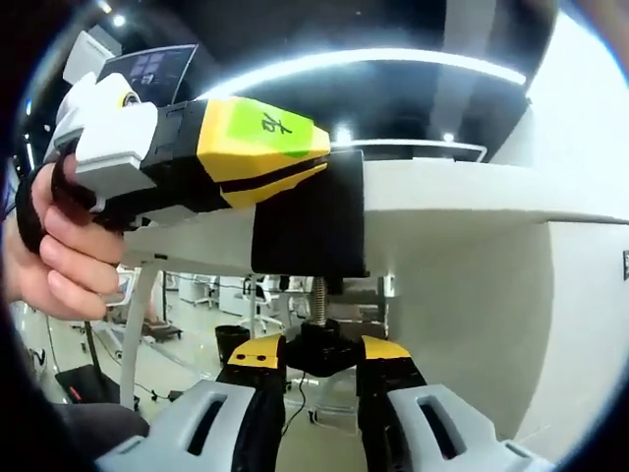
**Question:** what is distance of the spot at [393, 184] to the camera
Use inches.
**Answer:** 3.3 inches

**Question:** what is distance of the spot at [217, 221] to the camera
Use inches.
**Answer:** 4.8 inches

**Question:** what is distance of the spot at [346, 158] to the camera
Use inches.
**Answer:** 3.4 inches

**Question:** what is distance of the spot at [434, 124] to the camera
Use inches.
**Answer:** 96.6 inches

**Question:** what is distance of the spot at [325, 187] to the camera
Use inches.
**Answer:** 3.4 inches

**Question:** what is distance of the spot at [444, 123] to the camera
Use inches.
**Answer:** 93.8 inches

